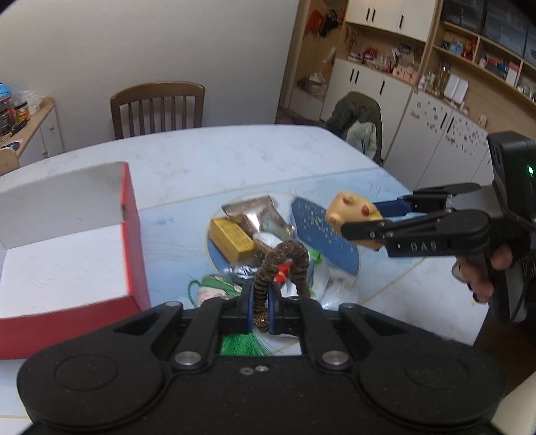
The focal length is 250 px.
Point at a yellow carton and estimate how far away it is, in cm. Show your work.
Location: (227, 236)
Endpoints: (218, 249), (242, 229)
Apparent span = √((242 − 218)² + (249 − 229)²) = 31 px
True span ≈ 4.1 cm
Distance from the camera = focal length × true span ÷ apparent span = 250 × 4.1 ÷ 31 = 33.1 cm
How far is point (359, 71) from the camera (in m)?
1.949
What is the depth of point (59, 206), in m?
0.270
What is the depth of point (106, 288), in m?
0.262
